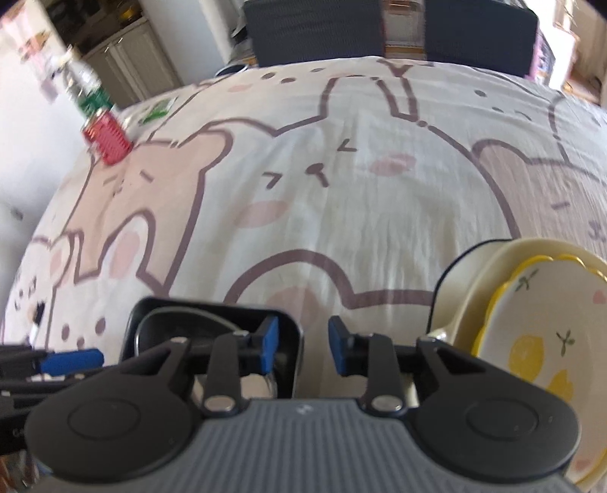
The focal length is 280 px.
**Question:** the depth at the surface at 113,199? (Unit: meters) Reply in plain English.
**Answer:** Looking through the camera, the surface at 113,199 is about 0.338 m away.

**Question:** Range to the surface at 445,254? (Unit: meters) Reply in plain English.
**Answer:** The z-distance from the camera to the surface at 445,254 is 0.211 m.

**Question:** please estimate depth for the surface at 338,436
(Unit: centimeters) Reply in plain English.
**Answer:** Relative to the camera, the surface at 338,436 sits at a depth of 4.7 cm.

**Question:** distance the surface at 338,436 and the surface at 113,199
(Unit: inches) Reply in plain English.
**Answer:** From the surface at 338,436 to the surface at 113,199 it is 16.7 in.

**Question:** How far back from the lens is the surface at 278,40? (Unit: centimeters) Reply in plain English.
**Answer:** The estimated depth of the surface at 278,40 from the camera is 63.1 cm.

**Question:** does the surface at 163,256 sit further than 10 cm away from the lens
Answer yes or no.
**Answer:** Yes.

